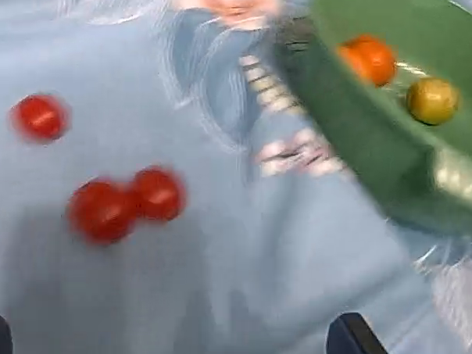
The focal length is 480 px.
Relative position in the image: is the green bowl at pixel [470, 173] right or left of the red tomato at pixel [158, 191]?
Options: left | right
right
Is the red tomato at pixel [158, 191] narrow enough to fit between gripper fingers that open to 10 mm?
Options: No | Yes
No
